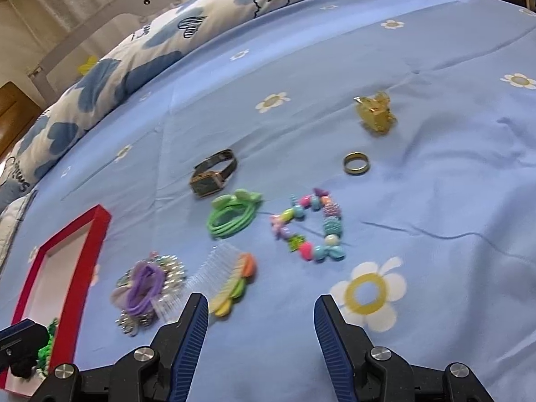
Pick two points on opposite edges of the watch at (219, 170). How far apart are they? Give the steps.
Physical size ~ 6.0 cm
Endpoints: (192, 189), (237, 159)
Size in the image = sqrt((237 - 192)**2 + (189 - 159)**2) = 54 px
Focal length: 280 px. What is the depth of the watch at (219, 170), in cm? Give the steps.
Distance = focal length * physical size / size in the image = 280 * 6.0 / 54 = 31.1 cm
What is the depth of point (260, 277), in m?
0.206
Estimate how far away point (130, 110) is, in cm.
70.9
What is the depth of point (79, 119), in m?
0.808
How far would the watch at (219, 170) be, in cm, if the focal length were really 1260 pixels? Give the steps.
Distance = focal length * physical size / size in the image = 1260 * 6.0 / 54 = 140.0 cm
